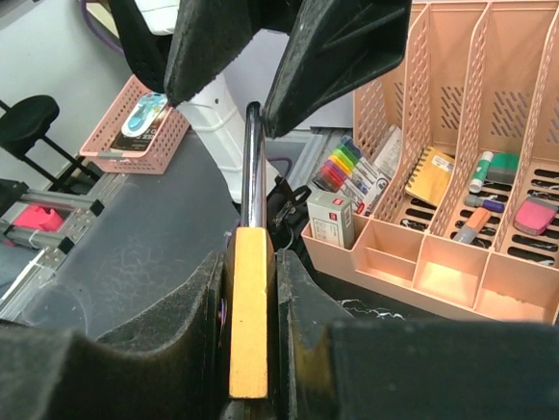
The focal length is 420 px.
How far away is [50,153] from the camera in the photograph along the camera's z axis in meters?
2.270

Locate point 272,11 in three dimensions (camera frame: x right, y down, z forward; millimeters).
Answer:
(-3, -99, 206)

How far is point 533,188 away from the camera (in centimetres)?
65.0

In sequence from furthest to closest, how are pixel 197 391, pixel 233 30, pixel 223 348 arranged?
pixel 233 30 > pixel 223 348 > pixel 197 391

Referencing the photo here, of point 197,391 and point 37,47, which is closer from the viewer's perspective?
point 197,391

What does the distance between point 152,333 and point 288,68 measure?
11.7cm

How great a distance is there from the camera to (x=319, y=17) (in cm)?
15.5

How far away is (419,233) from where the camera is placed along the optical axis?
553 millimetres

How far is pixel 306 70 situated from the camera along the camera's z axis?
0.163 meters

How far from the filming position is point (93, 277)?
0.805 meters

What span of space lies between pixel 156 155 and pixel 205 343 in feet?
2.994

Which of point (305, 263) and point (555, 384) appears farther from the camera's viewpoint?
point (305, 263)

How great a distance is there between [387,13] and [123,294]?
2.301 ft

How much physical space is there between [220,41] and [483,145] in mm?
632

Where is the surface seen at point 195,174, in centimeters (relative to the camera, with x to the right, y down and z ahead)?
(-18.6, -7.8, 92.5)

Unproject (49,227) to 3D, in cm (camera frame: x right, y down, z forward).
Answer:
(-52.2, 4.0, 93.6)

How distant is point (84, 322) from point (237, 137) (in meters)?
0.462

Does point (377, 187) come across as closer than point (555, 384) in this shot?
No

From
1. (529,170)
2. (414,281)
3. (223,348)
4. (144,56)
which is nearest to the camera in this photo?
(223,348)

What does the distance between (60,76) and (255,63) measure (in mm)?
1955

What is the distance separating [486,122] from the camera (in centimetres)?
66.8

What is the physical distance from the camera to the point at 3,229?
95.5 cm

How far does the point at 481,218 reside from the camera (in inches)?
24.80
